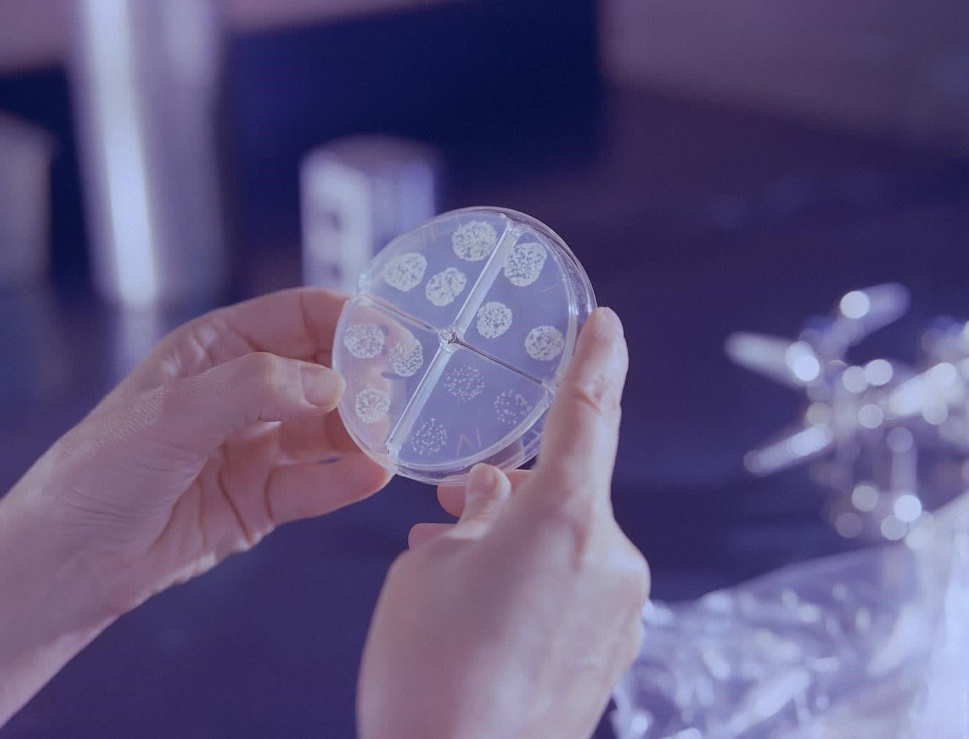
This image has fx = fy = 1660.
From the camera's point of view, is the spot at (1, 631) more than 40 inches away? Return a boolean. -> false
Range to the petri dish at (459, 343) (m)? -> approx. 0.523 meters
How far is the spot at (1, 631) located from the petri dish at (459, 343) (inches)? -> approx. 6.8 inches
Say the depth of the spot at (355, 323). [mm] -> approx. 538 millimeters
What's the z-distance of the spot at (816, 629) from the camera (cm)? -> approx. 58.4 centimeters
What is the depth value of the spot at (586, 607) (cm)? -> approx. 44.2 centimeters
